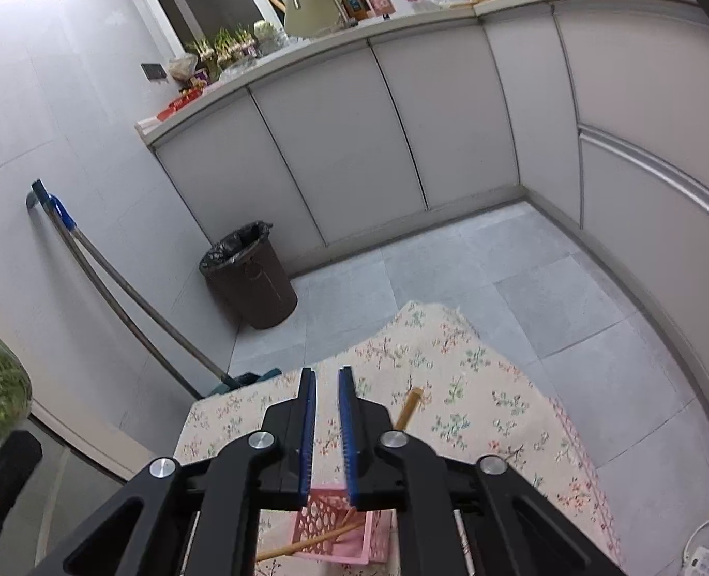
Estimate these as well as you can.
As seen in the photo, which lies farther from the camera: pixel (448, 347) or the chopstick at (311, 543)?
a. the chopstick at (311, 543)
b. pixel (448, 347)

b

What's the length of the vector from pixel (321, 445) to the chopstick at (311, 543)?
a. 99 millimeters
b. 169 millimeters

b

Depth estimate for pixel (524, 108), please.
a. 301 millimeters
b. 491 millimeters
c. 801 millimeters

c

What's the z-distance of pixel (321, 445) from the camera?
a. 809 millimeters
b. 385 millimeters

b

Determine whether pixel (391, 538) is positioned farther from the camera than pixel (582, 240).
a. Yes
b. No

b

